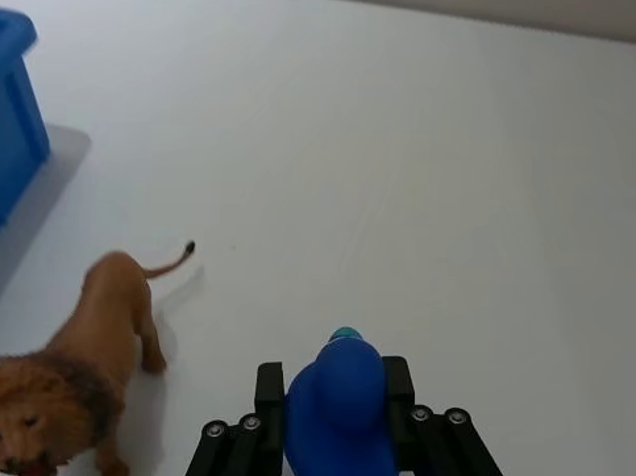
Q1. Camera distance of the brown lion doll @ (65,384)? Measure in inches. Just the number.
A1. 5

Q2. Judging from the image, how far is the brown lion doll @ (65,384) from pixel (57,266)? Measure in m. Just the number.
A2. 0.12

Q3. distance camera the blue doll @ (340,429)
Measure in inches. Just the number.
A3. 6

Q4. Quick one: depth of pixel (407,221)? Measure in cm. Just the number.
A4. 29

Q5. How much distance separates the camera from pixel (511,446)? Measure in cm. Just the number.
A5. 20

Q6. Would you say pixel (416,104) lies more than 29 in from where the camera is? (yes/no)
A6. No.

